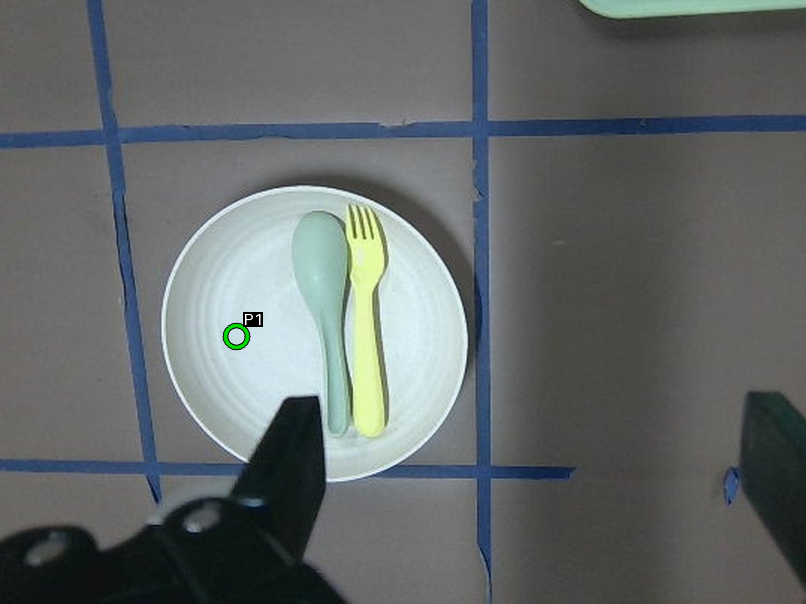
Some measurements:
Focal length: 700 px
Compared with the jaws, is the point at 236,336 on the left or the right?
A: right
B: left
B
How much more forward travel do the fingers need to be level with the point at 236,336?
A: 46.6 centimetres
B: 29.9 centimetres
B
